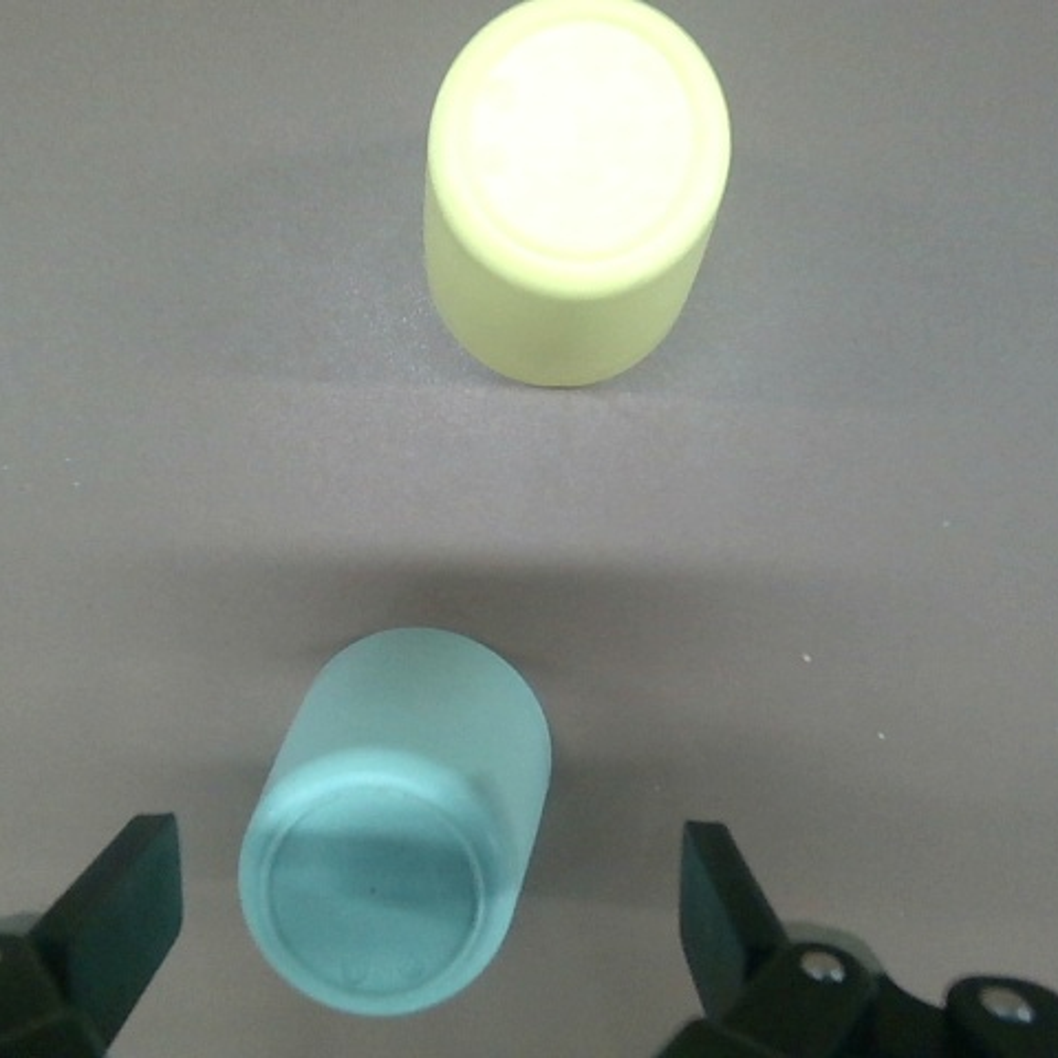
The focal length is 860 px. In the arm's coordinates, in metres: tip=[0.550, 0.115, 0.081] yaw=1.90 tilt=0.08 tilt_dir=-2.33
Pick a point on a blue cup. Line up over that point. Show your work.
Blue cup: pixel (389, 838)
Going straight down, the gripper lands at: (439, 839)
Error right in the image ≈ -0.010 m
Error up in the image ≈ 0.000 m
Image right, in the arm's axes = (cos(yaw), sin(yaw)) = (cos(1.90), sin(1.90)) = (-0.323, 0.946)
Image up, in the arm's axes = (-sin(yaw), cos(yaw)) = (-0.946, -0.323)
Move = error right × image right + error up × image up = -0.010 × (-0.323, 0.946) + 0.000 × (-0.946, -0.323) = (0.003, -0.009) m
Goal = tip + move = (0.550, 0.115) + (0.003, -0.009) = (0.553, 0.106) m
Length of the move = √(0.003² + (-0.009)²) = 0.009 m
Lined up before the move (within 0.02 m)? 0.009 < 0.02, so yes
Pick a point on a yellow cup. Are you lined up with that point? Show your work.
Yellow cup: pixel (580, 122)
Going straight down, the gripper lands at: (439, 839)
Error right in the image ≈ 0.028 m
Error up in the image ≈ 0.136 m
Image right, in the arm's axes = (cos(yaw), sin(yaw)) = (cos(1.90), sin(1.90)) = (-0.323, 0.946)
Image up, in the arm's axes = (-sin(yaw), cos(yaw)) = (-0.946, -0.323)
Move = error right × image right + error up × image up = 0.028 × (-0.323, 0.946) + 0.136 × (-0.946, -0.323) = (-0.138, -0.017) m
Goal = tip + move = (0.550, 0.115) + (-0.138, -0.017) = (0.412, 0.098) m
Length of the move = √((-0.138)² + (-0.017)²) = 0.139 m
Lined up (within 0.02 m)? 0.139 ≥ 0.02, so no
